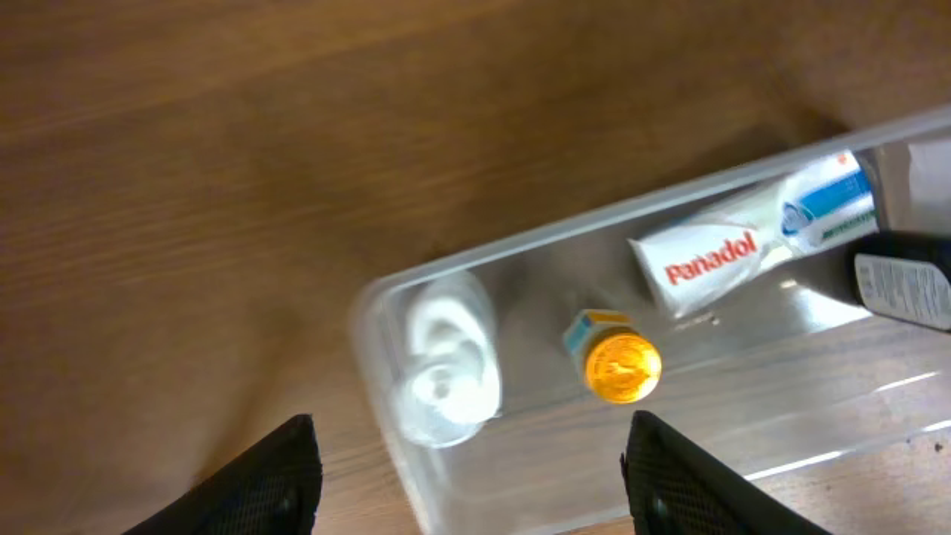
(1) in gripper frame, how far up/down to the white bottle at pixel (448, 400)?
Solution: down 5.8 cm
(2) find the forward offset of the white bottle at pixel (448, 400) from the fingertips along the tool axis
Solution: 7.7 cm
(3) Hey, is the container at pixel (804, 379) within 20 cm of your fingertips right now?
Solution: no
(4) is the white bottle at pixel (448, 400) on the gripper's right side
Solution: no
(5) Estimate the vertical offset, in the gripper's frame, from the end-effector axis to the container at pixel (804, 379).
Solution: down 12.7 cm
